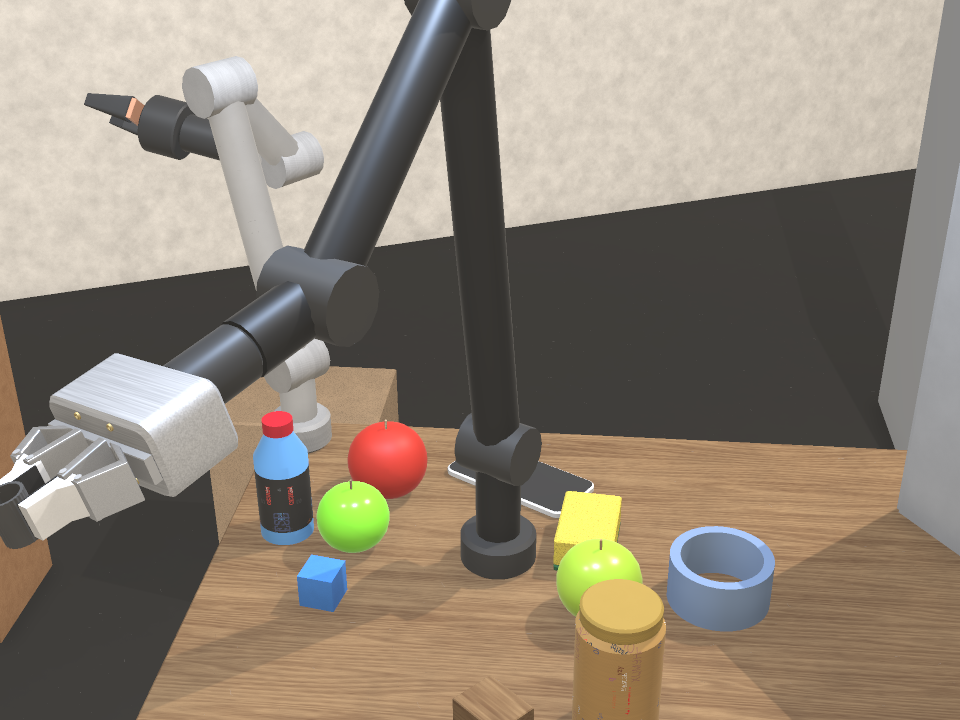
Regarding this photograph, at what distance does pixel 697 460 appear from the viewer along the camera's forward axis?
54.60 inches

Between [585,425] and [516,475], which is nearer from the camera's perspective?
[516,475]

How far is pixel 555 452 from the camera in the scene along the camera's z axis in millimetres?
1403

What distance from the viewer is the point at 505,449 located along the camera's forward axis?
113.7cm

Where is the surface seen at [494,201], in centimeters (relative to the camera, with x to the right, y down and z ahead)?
(1.2, -12.8, 101.0)

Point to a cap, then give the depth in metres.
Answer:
[13,516], 0.690 metres

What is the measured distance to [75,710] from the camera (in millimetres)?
2375

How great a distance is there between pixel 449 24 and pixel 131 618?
2.01 meters

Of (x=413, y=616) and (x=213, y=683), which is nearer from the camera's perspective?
(x=213, y=683)

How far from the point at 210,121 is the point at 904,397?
2262 mm

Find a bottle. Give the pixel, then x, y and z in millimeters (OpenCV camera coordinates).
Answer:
[283,482], at (-192, 119, 1219)

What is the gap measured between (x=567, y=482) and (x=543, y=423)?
196.1 cm

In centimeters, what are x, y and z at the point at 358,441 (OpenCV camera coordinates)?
(-12.6, 8.5, 129.9)

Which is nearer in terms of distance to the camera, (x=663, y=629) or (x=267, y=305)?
(x=267, y=305)

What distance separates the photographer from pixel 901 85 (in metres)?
4.82

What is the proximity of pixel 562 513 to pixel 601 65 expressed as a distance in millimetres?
3333

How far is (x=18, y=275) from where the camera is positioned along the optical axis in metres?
3.96

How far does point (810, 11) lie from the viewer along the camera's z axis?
453.0cm

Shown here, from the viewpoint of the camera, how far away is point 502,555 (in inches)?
46.66
